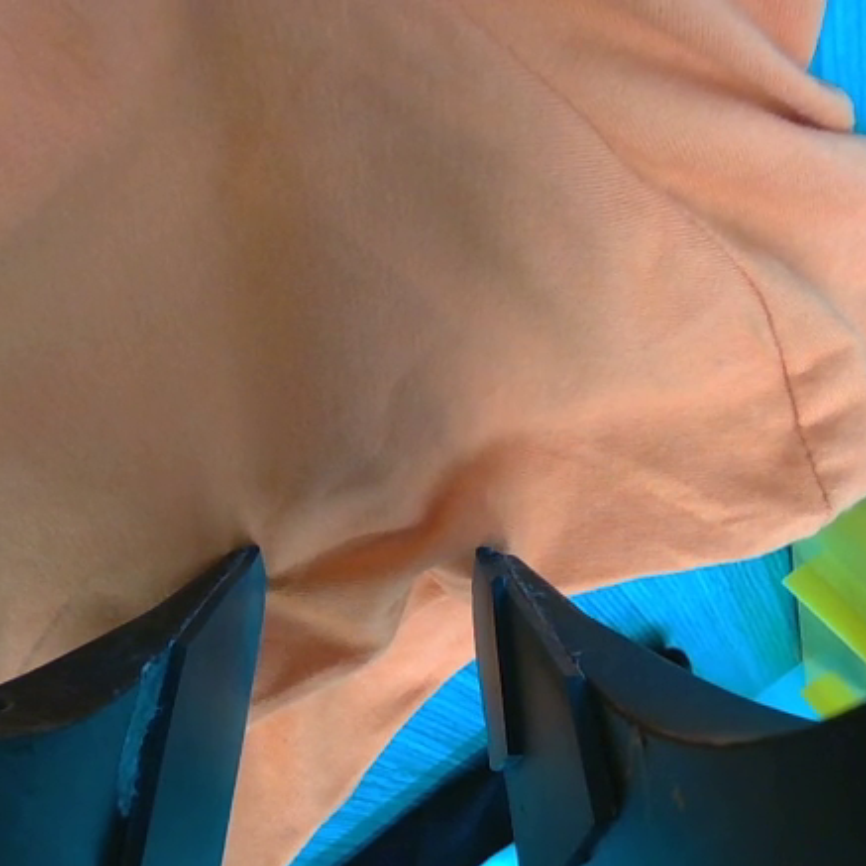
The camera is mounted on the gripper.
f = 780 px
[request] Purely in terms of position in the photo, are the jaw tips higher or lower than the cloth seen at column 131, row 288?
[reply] lower
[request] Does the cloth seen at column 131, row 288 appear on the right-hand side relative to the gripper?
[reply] no
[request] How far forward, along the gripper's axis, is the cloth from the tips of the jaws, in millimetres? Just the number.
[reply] 5
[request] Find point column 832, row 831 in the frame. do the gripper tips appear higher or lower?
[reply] higher
